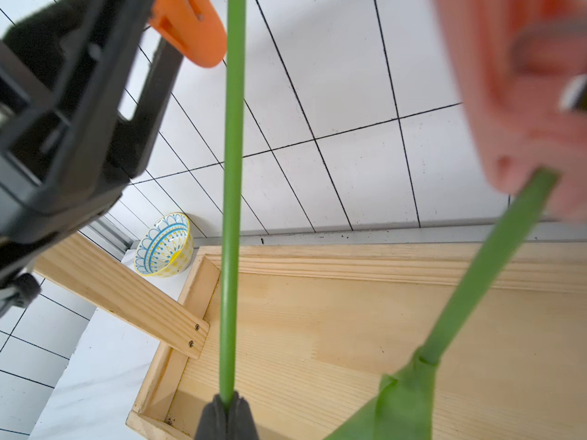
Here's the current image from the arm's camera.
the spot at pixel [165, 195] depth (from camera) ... 0.50 m
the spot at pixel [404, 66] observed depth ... 0.30 m
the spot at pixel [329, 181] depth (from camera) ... 0.40 m
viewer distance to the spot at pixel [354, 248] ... 0.35 m
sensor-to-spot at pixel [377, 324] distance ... 0.34 m
